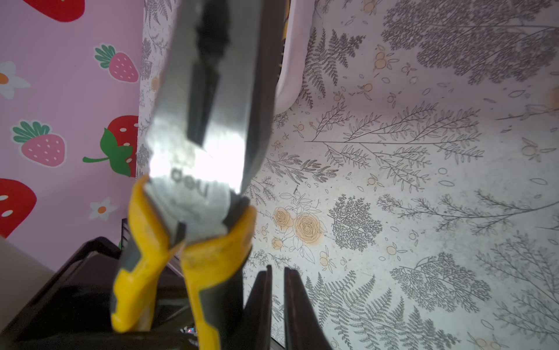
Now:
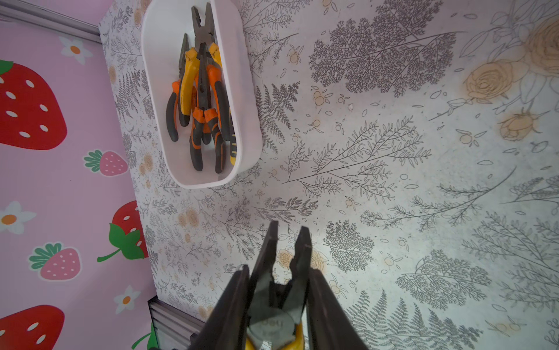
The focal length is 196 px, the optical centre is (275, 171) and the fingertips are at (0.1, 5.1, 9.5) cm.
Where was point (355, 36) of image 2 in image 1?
[450, 2]
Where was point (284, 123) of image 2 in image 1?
[330, 77]
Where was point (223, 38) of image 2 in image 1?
out of view
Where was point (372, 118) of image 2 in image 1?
[433, 99]
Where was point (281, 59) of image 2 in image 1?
[353, 4]
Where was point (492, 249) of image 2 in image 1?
[506, 268]
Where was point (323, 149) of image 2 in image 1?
[364, 117]
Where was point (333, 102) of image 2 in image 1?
[395, 70]
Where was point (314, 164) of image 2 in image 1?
[348, 131]
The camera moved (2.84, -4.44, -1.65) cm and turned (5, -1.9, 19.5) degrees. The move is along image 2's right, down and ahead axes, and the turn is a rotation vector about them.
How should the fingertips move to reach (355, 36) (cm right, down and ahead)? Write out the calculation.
Match in image 1: (450, 2)
Lens distortion: small
Without the rotation = (450, 2) rotated by (-5, 1.9, -19.5) degrees = (387, -19)
Shift in y = -19 - 36 = -55 px
Pixels from centre = -19 - 171 = -190 px
Depth = (focal length × move down - pixels from centre × move ahead) / shift = (196 × (-4.44) - (-190) × (-1.65)) / (-55) = (-870.24 - 313.5) / (-55) = -1183.74 / (-55) = 21.5 cm
Right of the camera ≈ 8.8 cm
Down from the camera ≈ -13.8 cm
Offset = (right, down, depth) - fingertips = (8.8, -13.8, 21.5) - (0.1, 5.1, 9.5) = (8.7, -18.9, 12.0) cm
Between the fingers? no
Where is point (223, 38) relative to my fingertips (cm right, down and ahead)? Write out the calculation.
Match in image 1: out of view, so can't triangulate
Depth ≈ 21.7 cm
Right of the camera ≈ -5.7 cm
Down from the camera ≈ -13.7 cm
Offset = (right, down, depth) - fingertips = (-5.7, -13.7, 21.7) - (0.1, 5.1, 9.5) = (-5.8, -18.8, 12.2) cm
Between the fingers? no
